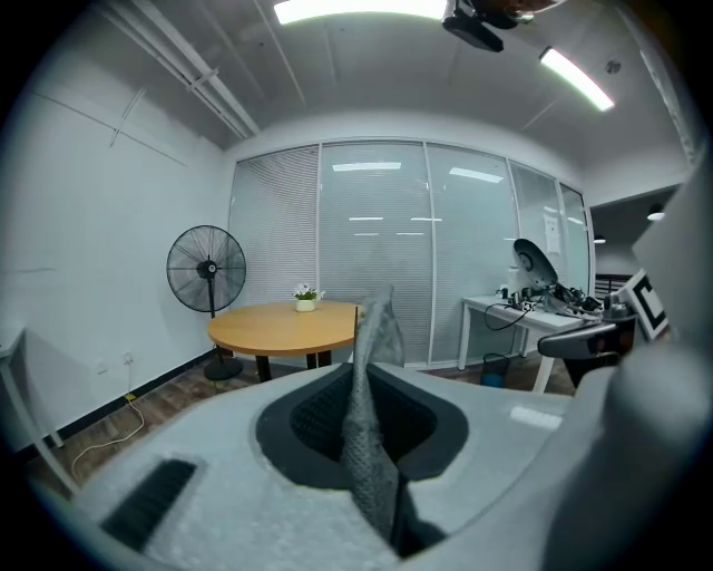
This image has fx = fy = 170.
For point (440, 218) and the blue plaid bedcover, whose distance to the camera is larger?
Blue plaid bedcover not visible.
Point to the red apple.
Not in this picture.
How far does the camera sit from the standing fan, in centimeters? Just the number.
125
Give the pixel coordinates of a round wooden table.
(284, 327)
